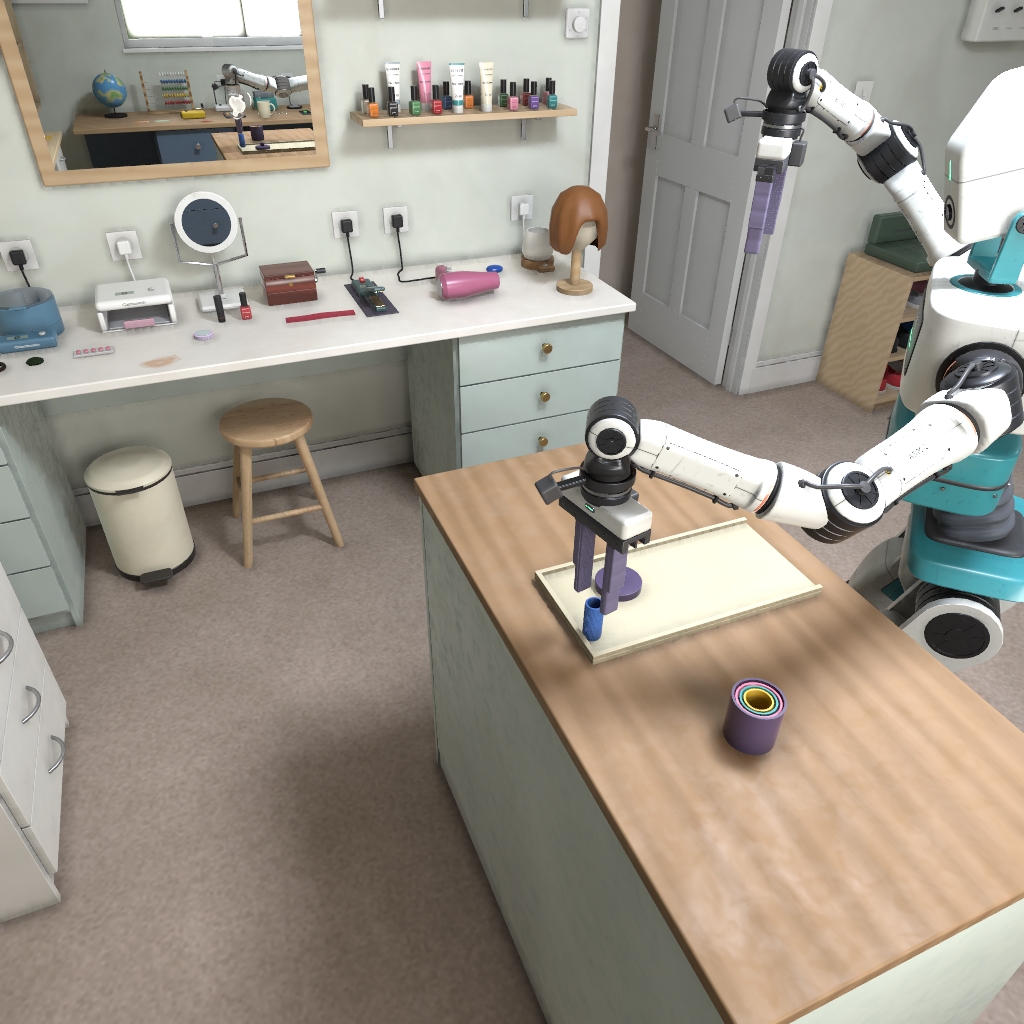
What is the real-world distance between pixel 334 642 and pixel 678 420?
1.88 meters

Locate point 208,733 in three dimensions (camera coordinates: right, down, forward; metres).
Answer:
(-0.790, 0.576, 2.022)

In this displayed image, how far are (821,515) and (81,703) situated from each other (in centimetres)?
199.4

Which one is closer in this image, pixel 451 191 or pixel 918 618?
pixel 918 618

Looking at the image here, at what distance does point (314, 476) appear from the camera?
8.305 feet

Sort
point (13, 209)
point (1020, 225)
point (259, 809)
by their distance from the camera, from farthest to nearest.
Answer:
point (13, 209) → point (259, 809) → point (1020, 225)

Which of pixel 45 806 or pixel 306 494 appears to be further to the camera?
pixel 306 494

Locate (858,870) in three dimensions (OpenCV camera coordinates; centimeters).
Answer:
(37.6, 38.9, 84.3)

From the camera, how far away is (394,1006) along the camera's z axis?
1.50 metres

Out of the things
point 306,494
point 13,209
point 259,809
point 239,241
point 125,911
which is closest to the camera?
point 125,911

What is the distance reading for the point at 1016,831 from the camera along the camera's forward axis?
0.88 meters

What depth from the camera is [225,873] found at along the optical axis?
1714 mm

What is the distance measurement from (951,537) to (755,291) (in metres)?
2.26

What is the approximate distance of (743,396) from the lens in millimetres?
3651

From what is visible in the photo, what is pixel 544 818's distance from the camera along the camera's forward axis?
1.19m

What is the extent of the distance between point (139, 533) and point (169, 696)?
56.3 centimetres

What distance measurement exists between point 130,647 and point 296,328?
1.05 metres

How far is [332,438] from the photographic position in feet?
9.70

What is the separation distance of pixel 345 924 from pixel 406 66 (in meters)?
2.34

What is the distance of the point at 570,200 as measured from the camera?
7.628ft

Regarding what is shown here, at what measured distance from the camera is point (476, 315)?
2340 millimetres

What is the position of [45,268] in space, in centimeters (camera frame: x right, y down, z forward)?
(-137.1, -71.6, 228.5)

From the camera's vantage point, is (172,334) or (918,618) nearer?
(918,618)
